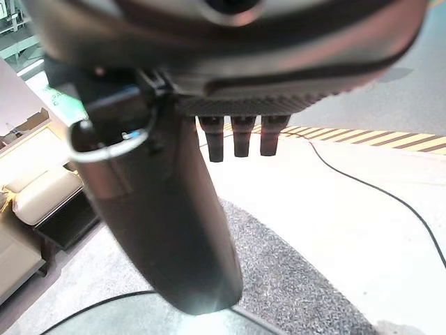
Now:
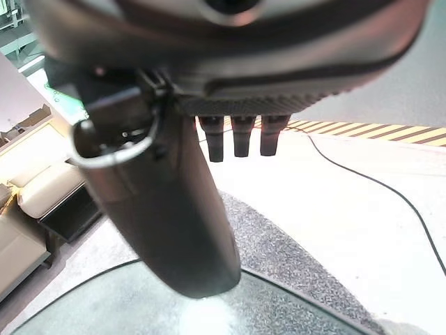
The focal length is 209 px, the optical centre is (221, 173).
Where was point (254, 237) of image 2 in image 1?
[256, 248]
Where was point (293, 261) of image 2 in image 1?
[296, 274]
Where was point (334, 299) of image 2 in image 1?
[341, 317]
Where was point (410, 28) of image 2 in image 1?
on the gripper
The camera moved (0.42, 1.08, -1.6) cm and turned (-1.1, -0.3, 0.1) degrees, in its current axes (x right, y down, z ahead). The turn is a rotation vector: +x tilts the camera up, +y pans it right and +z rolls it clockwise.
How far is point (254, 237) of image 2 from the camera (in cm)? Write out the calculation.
Same point in image 1: (256, 248)
Lens distortion: small
With the camera's turn undone = (256, 248) rotated by (1.1, 0.3, -0.1) degrees = (257, 244)
Shift in y = 244 - 237 = 7 px, too small to triangulate
Depth: about 52.4 cm
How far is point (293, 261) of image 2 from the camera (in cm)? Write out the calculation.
Same point in image 1: (296, 274)
Lens distortion: small
With the camera's turn undone = (296, 274) rotated by (1.1, 0.3, -0.1) degrees = (297, 269)
Shift in y = 269 - 261 = 8 px, too small to triangulate
Depth: about 42.7 cm
